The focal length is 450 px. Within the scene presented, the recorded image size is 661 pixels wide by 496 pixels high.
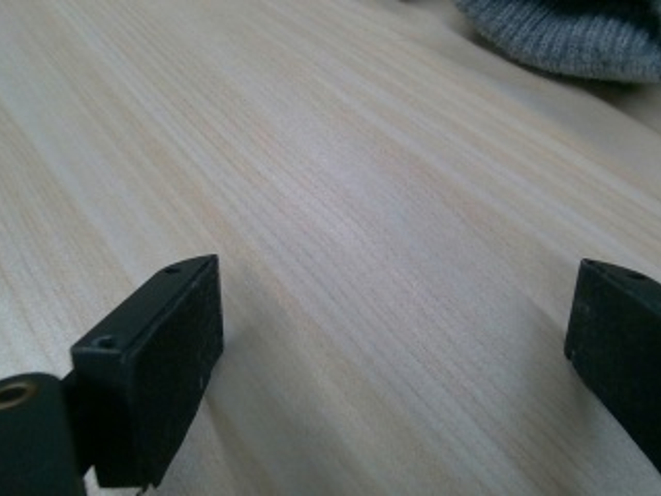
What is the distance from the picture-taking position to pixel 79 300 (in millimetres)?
112

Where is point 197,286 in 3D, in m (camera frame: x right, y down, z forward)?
(-0.023, 0.007, 0.080)

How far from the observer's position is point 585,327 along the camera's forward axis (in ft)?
0.270

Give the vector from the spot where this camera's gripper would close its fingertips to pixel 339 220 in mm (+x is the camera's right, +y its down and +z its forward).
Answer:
(-11, -16, 8)

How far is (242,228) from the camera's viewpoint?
0.120m

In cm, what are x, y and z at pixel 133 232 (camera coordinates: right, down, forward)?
(-5.2, -0.4, 12.0)

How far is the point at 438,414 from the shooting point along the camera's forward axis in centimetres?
9.4

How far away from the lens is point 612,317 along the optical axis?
7.5cm

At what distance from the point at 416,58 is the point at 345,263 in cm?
8.1

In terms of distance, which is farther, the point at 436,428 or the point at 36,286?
the point at 36,286

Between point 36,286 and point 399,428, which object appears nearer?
point 399,428

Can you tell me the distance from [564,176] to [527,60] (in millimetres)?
46

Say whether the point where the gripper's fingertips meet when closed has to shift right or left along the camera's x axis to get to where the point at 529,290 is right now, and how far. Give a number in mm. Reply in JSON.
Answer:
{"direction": "right", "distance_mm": 35}

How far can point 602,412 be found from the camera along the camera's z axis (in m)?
0.093

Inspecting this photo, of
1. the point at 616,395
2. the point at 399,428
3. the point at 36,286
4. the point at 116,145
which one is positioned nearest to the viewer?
the point at 616,395

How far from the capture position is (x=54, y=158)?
13.4 cm

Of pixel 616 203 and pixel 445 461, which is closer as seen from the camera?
pixel 445 461

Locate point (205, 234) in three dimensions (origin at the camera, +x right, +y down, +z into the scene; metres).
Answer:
(-0.033, -0.004, 0.119)

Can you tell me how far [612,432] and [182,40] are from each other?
171mm

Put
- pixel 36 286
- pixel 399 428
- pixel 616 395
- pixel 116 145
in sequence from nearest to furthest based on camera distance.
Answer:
pixel 616 395 < pixel 399 428 < pixel 36 286 < pixel 116 145

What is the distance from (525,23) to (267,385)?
0.445 ft

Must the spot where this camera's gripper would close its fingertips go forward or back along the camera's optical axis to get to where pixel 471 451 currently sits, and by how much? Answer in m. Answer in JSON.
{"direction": "back", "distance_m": 0.021}

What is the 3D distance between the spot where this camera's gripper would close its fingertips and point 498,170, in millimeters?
48

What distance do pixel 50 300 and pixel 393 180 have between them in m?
0.093

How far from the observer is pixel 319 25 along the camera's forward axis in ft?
0.523

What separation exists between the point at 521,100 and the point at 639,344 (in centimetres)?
9.4

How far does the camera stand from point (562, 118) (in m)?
0.134
